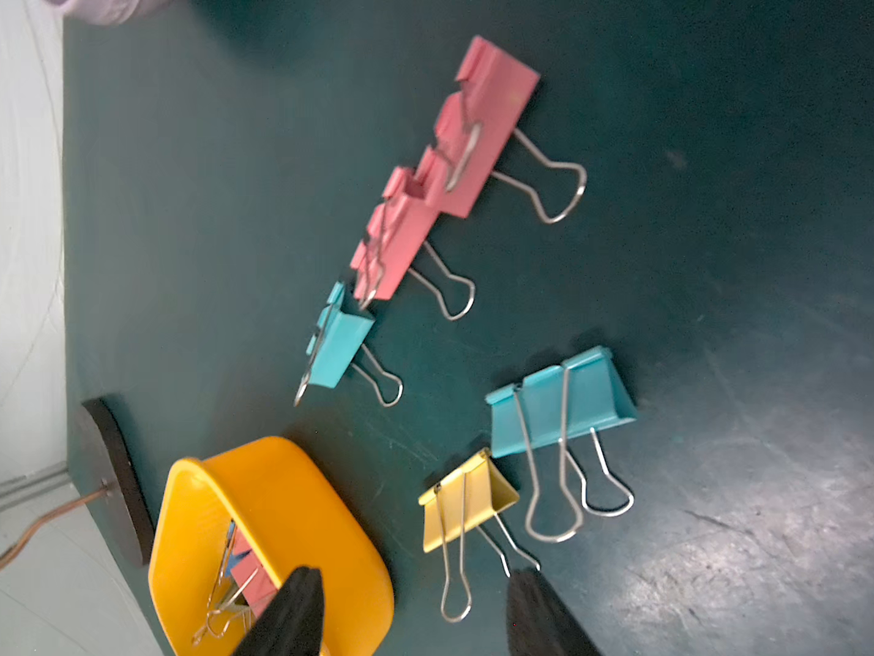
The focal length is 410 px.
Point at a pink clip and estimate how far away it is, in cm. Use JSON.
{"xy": [472, 131], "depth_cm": 14.7}
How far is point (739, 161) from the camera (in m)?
0.117
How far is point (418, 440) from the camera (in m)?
0.215
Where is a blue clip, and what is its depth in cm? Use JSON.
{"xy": [570, 402], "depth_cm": 15.0}
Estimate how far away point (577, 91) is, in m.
0.137
